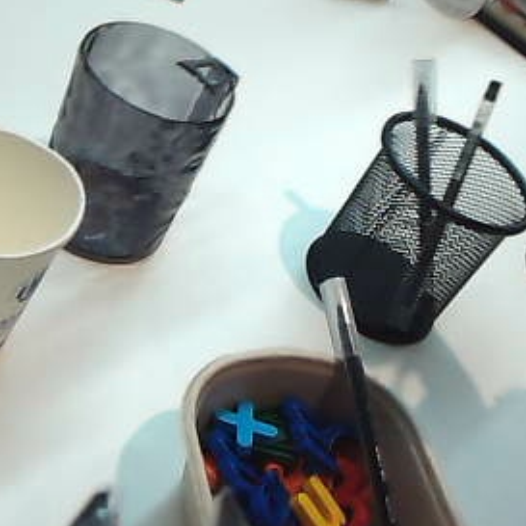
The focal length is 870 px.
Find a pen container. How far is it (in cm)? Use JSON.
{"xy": [419, 224], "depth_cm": 44.1}
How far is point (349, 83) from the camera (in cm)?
69.1
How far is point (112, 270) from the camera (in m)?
0.440
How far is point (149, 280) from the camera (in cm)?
44.6
